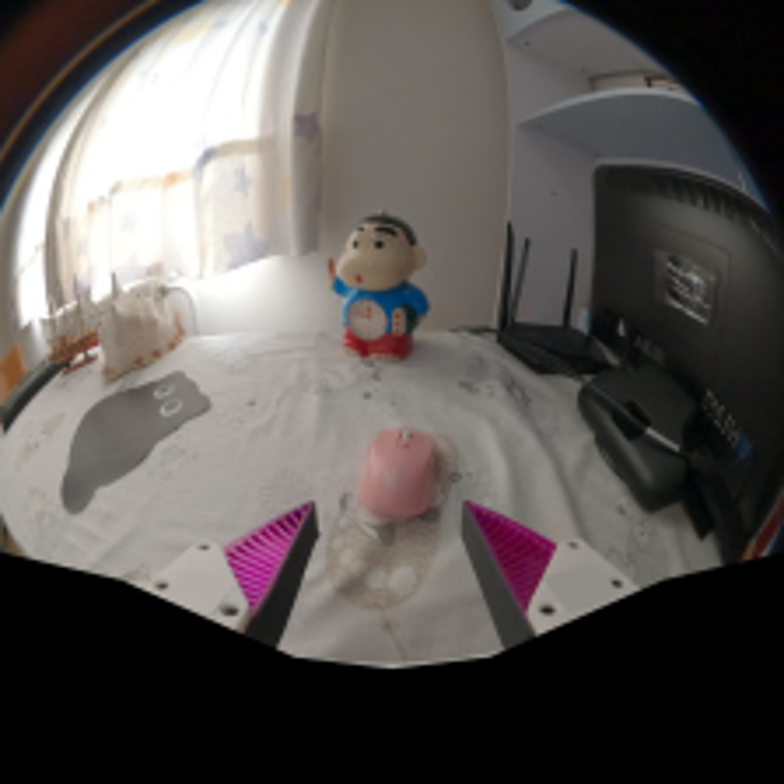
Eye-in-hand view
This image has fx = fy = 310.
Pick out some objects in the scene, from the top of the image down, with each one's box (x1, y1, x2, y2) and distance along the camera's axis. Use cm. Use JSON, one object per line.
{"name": "cartoon boy figurine clock", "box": [329, 214, 430, 360], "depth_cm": 39.9}
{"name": "pink computer mouse", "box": [360, 427, 438, 522], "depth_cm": 25.3}

